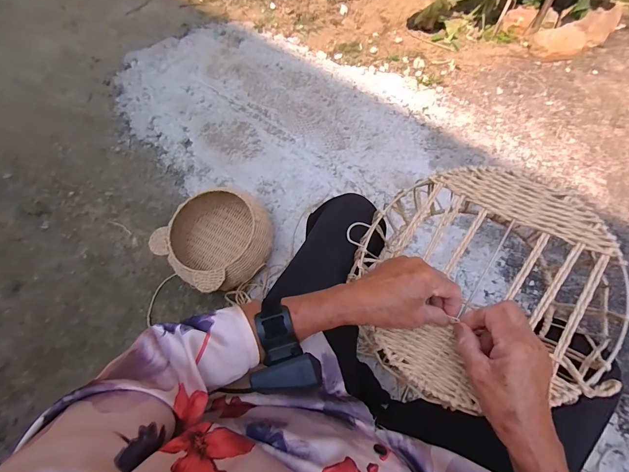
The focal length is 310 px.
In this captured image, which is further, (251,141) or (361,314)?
(251,141)

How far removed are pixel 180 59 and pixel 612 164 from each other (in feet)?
5.782

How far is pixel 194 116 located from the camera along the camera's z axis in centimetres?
124.5

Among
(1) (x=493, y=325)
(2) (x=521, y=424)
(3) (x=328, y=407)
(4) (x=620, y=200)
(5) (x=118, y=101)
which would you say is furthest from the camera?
(5) (x=118, y=101)

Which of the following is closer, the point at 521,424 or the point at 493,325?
the point at 521,424

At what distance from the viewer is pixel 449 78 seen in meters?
1.335

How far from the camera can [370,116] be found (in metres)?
1.237

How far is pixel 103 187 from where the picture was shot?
1.110 metres

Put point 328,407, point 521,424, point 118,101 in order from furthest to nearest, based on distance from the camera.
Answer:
point 118,101 > point 328,407 > point 521,424

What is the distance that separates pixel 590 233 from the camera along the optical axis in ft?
1.175

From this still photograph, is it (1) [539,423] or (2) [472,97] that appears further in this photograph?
(2) [472,97]

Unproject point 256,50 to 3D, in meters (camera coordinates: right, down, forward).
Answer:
(-0.267, -0.844, 1.426)

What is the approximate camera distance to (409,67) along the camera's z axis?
1372 mm

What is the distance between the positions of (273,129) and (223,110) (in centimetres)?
23.4

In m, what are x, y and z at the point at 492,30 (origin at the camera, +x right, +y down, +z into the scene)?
(0.811, -0.937, 1.450)

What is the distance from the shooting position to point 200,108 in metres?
1.258

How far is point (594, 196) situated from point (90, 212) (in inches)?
67.84

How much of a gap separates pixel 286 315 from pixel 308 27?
5.436 ft

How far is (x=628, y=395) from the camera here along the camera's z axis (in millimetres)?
808

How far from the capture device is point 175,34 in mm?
1504

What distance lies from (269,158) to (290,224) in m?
0.290

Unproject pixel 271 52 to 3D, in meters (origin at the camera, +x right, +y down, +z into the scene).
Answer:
(-0.197, -0.832, 1.422)

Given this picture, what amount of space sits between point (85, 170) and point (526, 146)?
1.591 m
